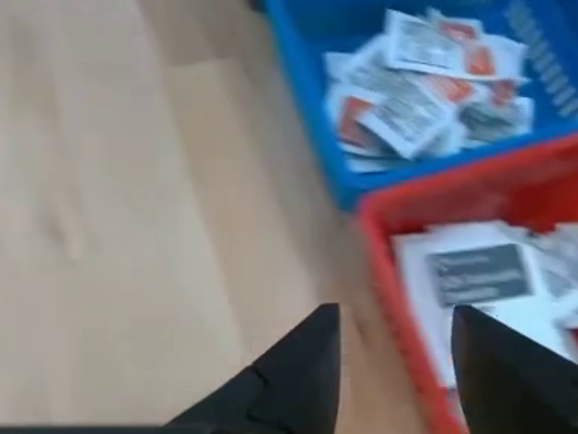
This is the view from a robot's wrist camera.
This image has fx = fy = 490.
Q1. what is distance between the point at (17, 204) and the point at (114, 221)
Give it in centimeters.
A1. 3.7 cm

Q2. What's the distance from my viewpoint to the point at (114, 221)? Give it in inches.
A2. 8.2 in

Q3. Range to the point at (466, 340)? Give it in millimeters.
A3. 89 mm

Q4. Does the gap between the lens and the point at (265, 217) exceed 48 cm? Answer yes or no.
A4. No

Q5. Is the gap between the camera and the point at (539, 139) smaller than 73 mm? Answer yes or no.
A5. No

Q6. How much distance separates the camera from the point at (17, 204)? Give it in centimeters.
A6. 20.7 cm

